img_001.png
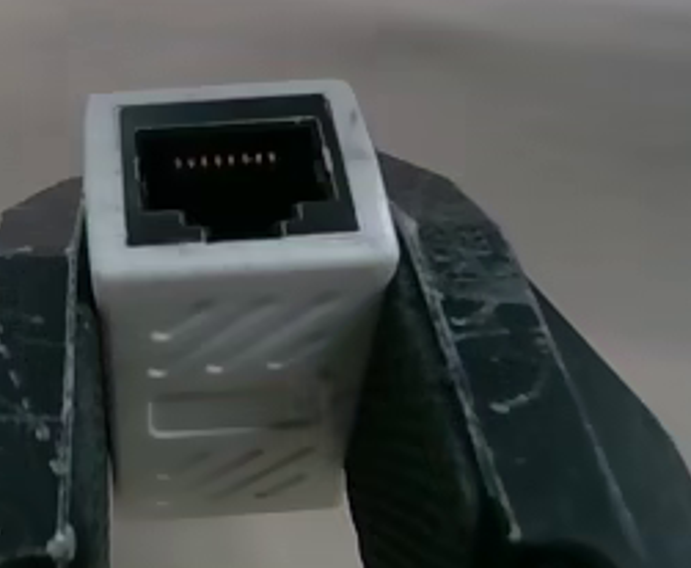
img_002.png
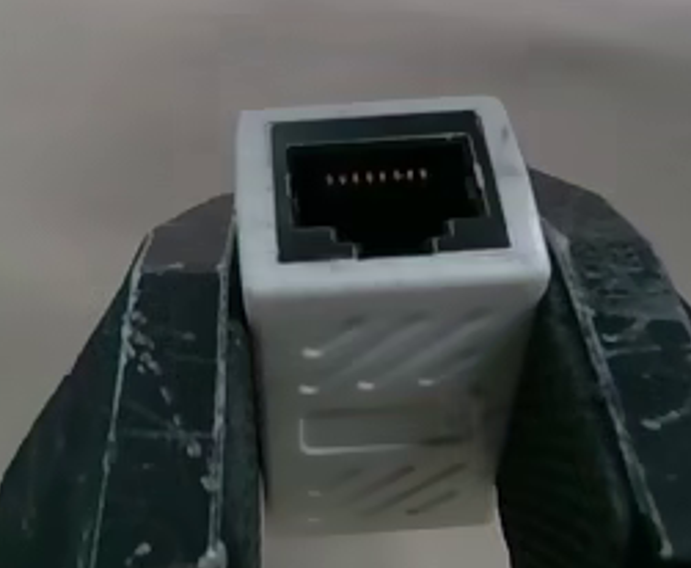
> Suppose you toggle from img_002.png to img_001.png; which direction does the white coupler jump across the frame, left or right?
left
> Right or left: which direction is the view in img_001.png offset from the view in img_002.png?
right
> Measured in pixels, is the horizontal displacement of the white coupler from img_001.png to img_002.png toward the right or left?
right
